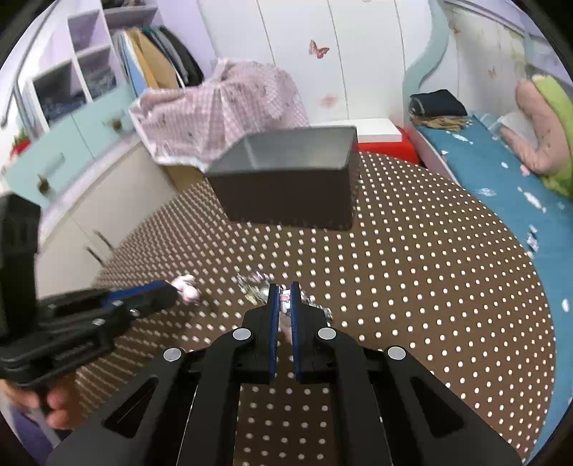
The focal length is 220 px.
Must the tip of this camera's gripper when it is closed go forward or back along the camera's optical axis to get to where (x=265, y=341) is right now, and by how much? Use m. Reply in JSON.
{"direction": "back", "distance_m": 0.052}

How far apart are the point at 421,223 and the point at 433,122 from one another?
1134 mm

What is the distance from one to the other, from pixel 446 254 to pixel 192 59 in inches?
59.94

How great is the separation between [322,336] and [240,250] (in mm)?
157

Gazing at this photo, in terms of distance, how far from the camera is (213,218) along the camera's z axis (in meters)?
0.27

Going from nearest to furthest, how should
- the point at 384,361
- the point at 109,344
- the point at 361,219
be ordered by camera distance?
1. the point at 384,361
2. the point at 109,344
3. the point at 361,219

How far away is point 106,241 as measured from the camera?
627mm

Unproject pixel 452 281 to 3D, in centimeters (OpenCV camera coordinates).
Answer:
(13.7, 3.4, 13.8)

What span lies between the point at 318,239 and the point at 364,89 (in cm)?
136.1

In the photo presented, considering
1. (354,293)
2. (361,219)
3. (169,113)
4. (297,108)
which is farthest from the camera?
(297,108)

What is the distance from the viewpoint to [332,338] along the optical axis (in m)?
0.08

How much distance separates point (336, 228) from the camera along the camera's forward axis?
205 mm

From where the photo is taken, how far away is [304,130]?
0.757 feet

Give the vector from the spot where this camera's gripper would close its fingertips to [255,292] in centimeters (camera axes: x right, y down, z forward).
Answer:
(-2.4, 0.8, 5.1)

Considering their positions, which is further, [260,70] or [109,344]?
[260,70]

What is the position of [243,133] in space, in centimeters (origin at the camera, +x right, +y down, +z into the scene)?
(-13.3, -35.7, 68.7)

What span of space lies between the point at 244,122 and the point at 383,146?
73.4 centimetres

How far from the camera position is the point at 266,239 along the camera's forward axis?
0.728 ft

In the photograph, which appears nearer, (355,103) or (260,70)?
(260,70)

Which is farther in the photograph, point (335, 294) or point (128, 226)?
point (128, 226)

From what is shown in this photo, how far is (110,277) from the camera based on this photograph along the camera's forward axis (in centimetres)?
25.1

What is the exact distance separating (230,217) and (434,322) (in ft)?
0.75

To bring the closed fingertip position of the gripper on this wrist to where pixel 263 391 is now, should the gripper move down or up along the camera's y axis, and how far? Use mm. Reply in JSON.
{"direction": "down", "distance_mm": 67}

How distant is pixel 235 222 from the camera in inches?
9.97

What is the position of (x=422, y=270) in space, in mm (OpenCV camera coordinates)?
(114, 26, 153)

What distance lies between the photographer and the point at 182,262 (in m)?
0.23

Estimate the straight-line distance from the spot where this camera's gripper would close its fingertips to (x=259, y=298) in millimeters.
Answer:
51
